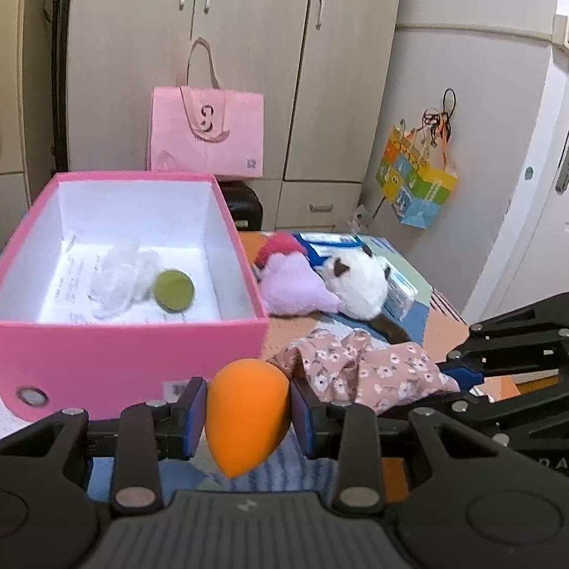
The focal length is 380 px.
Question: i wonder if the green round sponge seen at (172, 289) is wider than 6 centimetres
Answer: No.

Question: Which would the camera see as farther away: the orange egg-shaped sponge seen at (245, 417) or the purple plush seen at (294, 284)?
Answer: The purple plush.

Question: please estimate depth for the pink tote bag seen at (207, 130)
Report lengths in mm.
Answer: Around 981 millimetres.

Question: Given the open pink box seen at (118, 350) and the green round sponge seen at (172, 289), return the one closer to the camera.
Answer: The open pink box.

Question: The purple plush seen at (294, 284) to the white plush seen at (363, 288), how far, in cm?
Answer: Around 7.9 centimetres.

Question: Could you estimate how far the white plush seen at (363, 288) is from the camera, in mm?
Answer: Around 416 millimetres.

